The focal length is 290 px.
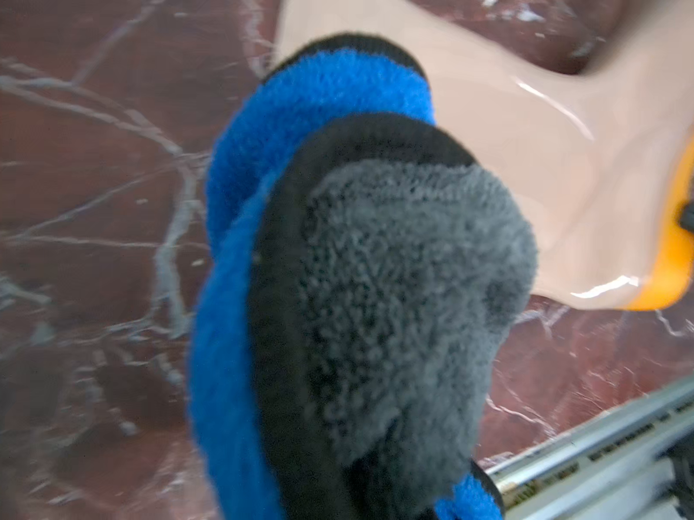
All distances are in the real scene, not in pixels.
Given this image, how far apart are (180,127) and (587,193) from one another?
23.8 cm

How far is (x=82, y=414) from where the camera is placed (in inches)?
5.26

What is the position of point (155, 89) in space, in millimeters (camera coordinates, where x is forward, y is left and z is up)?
(147, 93, 79)

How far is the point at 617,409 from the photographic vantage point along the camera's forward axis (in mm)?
232

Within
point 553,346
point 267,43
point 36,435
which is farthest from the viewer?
point 553,346

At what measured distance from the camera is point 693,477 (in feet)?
0.774

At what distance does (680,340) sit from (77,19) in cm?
49.0

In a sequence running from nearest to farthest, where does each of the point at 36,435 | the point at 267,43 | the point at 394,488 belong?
the point at 394,488
the point at 36,435
the point at 267,43

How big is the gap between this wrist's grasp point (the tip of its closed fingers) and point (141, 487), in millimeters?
118

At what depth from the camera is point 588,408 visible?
22.2 centimetres

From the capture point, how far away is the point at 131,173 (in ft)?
0.468

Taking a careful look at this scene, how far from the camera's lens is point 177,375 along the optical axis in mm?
144

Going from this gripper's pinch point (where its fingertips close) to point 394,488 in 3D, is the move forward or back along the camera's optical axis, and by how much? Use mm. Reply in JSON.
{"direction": "back", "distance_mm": 46}

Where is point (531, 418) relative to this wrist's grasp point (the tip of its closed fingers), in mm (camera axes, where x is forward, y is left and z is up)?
(110, -130, -58)

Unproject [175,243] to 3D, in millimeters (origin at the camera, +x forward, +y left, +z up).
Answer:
(146, 83, 7)

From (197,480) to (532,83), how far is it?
0.912 feet

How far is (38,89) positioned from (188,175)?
2.61 inches

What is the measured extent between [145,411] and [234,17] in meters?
0.191

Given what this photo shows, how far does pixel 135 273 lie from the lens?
5.56 inches

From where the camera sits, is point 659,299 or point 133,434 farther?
point 659,299

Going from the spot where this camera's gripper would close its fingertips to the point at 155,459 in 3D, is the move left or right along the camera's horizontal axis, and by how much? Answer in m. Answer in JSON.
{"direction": "left", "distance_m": 0.094}

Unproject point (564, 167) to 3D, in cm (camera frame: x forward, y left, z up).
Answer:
(17.6, -13.8, 5.5)

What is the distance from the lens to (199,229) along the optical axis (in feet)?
0.491

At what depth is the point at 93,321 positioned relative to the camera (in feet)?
0.446

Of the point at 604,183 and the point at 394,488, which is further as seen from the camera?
the point at 604,183

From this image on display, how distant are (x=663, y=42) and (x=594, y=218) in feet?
0.343

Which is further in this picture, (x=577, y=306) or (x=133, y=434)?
(x=577, y=306)
